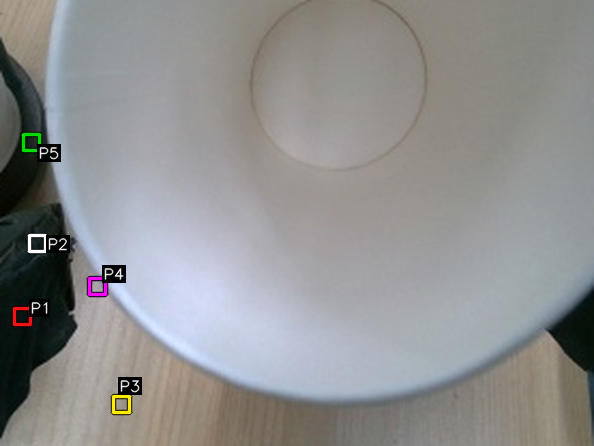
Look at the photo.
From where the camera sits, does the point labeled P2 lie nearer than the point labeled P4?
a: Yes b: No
a
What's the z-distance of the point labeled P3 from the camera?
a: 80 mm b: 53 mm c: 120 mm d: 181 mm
d
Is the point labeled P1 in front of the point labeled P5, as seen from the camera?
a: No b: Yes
b
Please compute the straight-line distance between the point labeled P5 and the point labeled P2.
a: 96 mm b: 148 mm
b
